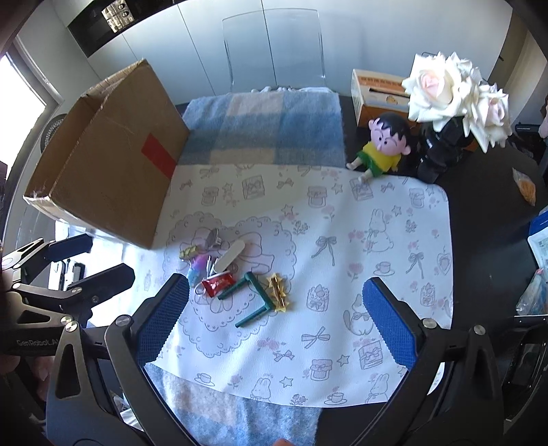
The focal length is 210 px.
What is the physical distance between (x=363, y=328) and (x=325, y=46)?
122.9 cm

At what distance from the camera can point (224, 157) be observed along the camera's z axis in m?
0.394

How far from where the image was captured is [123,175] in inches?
10.30

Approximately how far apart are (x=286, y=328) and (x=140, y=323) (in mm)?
249

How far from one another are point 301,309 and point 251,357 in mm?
107

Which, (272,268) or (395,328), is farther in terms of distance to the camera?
(272,268)

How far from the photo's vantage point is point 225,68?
40.25 inches

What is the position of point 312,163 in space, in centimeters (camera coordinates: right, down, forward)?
(6.5, -9.4, 36.2)

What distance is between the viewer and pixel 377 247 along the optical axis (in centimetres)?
30.1

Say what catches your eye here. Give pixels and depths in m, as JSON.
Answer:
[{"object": "cardboard box", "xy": [103, 178], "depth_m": 0.221}, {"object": "orange tissue box", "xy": [375, 93], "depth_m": 0.336}, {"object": "cartoon doll", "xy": [380, 151], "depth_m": 0.303}, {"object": "green bracket", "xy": [260, 292], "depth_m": 0.287}]

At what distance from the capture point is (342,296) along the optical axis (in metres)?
0.281

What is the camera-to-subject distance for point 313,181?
0.349 meters

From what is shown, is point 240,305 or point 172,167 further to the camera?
point 172,167

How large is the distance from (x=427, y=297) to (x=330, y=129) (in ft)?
1.177

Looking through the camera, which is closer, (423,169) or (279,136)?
(423,169)

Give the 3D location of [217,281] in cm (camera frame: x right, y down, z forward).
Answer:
(-8.6, 9.6, 29.5)

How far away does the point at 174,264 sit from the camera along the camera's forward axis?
0.328m

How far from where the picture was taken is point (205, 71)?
103.3 cm
